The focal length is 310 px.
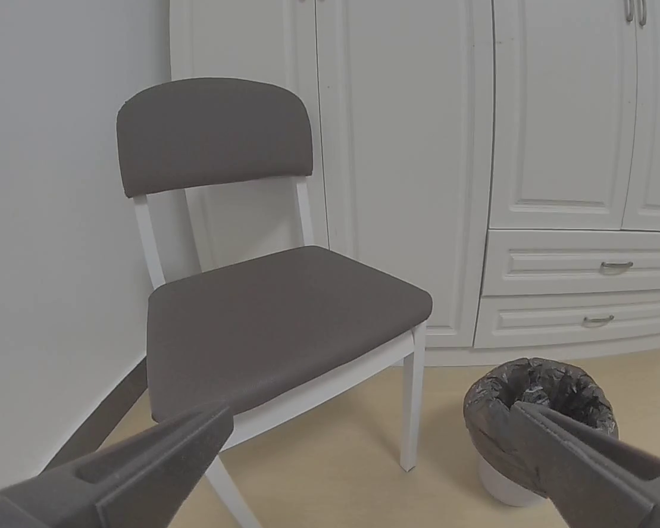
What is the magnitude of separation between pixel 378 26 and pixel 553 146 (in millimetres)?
488

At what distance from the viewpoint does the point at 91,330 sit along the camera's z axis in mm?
709

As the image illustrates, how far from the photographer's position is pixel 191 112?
20.20 inches

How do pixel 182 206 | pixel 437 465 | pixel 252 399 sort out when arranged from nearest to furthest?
pixel 252 399 → pixel 437 465 → pixel 182 206

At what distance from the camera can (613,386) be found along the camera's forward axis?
0.65 metres

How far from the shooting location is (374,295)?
45.7cm

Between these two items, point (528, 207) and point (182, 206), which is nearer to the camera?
point (528, 207)

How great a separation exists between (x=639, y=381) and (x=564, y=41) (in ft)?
3.24

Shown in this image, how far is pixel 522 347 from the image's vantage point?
802mm

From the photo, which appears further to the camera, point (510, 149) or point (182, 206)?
point (182, 206)

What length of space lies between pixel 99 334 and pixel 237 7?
90.0 cm

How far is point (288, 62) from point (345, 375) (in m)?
0.66

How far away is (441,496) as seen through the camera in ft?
1.70

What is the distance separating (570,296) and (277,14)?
105.1 centimetres

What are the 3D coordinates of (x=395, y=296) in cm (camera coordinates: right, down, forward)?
(9.6, 4.8, 44.8)

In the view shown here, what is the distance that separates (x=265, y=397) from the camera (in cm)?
30.5

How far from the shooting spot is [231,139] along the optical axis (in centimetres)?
56.2

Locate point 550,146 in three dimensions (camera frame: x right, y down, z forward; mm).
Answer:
(511, -276, 582)

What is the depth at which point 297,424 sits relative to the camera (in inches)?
29.72

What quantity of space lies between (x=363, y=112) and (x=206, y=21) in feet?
1.53

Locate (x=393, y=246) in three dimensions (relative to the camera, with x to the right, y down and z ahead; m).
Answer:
(0.156, -0.045, 0.756)

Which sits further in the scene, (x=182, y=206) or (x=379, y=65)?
(x=182, y=206)

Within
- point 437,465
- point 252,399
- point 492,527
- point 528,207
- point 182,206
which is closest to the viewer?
point 252,399
